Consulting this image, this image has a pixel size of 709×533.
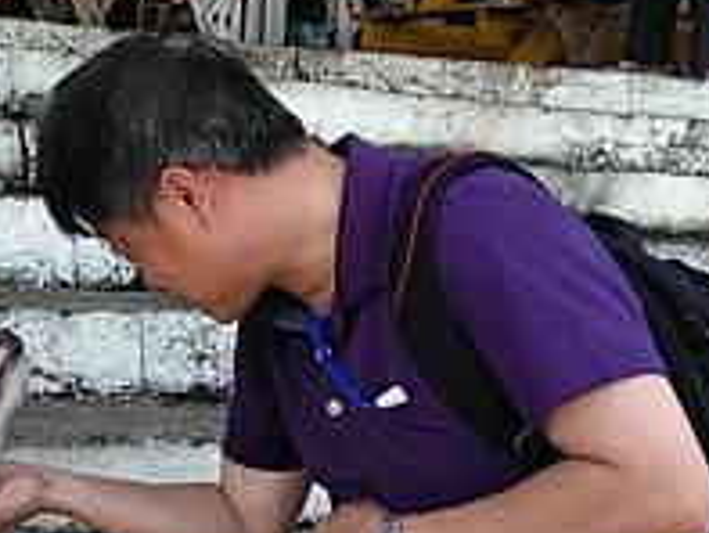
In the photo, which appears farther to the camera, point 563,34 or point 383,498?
point 563,34

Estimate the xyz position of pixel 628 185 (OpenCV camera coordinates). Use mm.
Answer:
(931, -273, 6065)

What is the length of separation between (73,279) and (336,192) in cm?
282

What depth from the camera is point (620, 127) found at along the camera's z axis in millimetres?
6591

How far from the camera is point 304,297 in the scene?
2.05 metres

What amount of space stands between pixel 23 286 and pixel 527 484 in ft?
9.78

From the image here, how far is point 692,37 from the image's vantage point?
30.8ft

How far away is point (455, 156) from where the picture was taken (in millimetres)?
2007

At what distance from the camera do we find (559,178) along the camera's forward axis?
19.3ft

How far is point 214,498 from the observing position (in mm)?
2435

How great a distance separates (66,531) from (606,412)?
2.15 m

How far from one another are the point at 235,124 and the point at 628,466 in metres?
0.57

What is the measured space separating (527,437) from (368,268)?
26cm

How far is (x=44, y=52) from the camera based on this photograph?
5.44 meters

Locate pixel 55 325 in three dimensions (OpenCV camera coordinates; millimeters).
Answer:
(-758, 149, 4252)

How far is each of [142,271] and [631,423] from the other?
0.61 meters

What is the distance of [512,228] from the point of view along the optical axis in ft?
6.21

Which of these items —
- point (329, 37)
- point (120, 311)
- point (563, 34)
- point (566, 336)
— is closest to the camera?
point (566, 336)

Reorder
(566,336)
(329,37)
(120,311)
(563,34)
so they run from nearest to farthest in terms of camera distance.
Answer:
(566,336) → (120,311) → (563,34) → (329,37)

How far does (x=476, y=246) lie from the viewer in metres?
1.89

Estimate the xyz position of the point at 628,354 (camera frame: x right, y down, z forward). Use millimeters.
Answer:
(286, 95, 1848)
